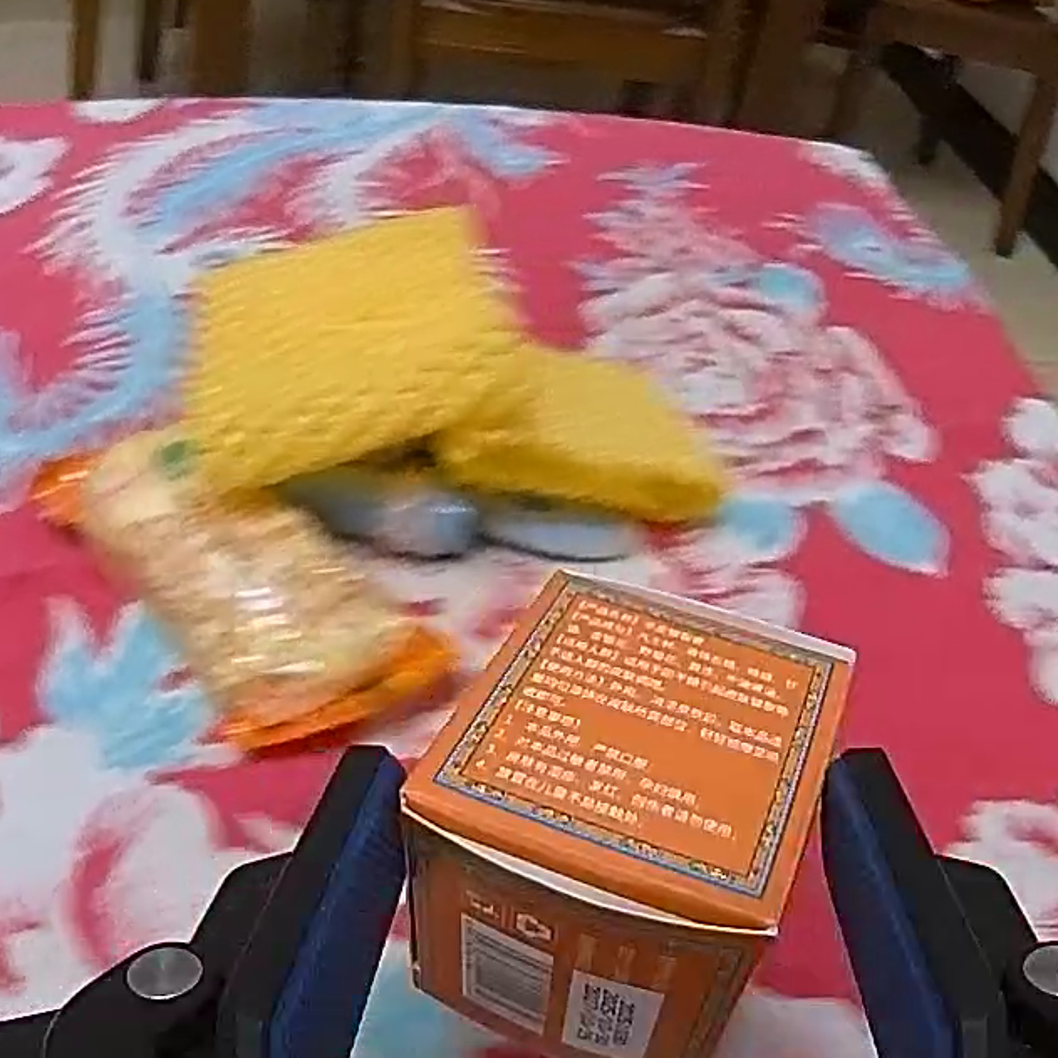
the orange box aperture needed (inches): 1.7
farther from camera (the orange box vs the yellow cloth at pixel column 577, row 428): yellow cloth
